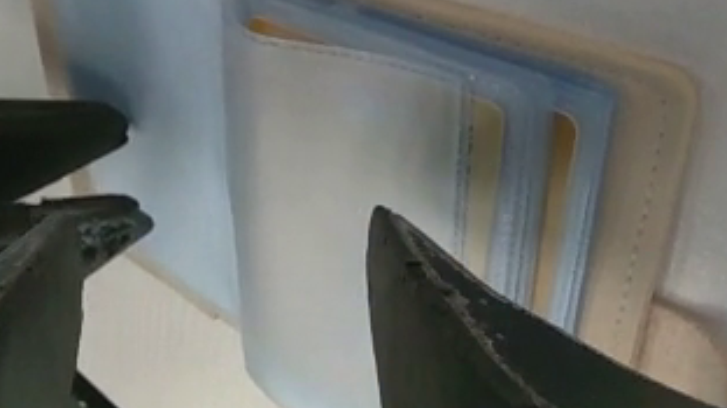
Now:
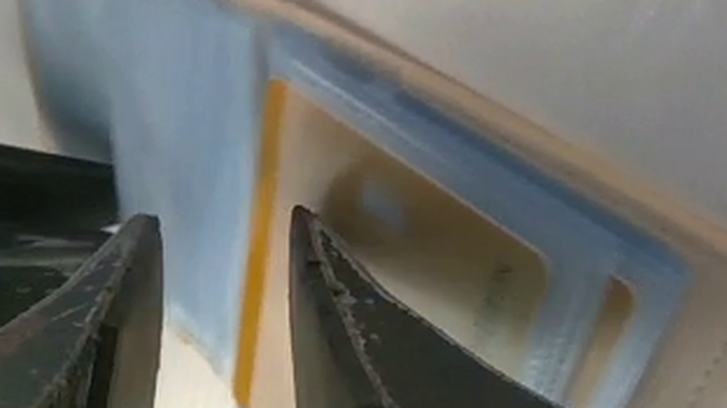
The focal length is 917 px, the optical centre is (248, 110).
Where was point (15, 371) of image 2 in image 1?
on the gripper
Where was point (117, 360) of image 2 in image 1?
on the gripper
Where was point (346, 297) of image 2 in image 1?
on the gripper
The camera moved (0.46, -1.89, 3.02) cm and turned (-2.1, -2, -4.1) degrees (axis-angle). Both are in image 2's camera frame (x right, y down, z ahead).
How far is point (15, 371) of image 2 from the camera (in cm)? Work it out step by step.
In image 1: it moves with the camera, so can't triangulate
Depth by eye ≈ 8.3 cm
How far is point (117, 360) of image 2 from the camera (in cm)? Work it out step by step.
In image 1: it moves with the camera, so can't triangulate
Depth by eye ≈ 8.7 cm
